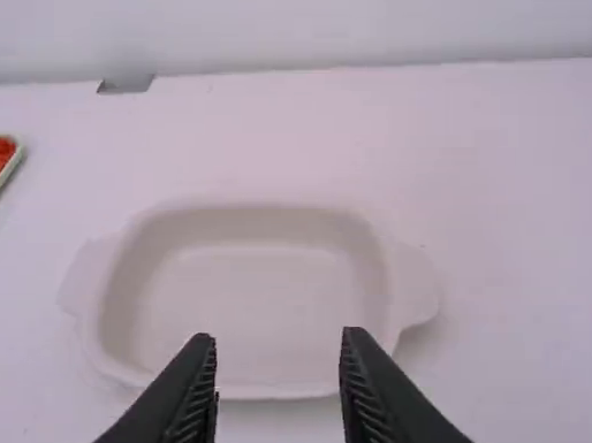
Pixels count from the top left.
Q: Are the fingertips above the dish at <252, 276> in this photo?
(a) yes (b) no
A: b
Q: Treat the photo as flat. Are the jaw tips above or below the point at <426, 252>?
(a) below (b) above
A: a
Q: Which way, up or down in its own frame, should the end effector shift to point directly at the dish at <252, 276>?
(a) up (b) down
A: b
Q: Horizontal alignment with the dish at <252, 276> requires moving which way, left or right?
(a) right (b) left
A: b
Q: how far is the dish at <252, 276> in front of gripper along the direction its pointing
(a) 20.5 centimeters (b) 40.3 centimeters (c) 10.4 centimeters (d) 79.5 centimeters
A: a
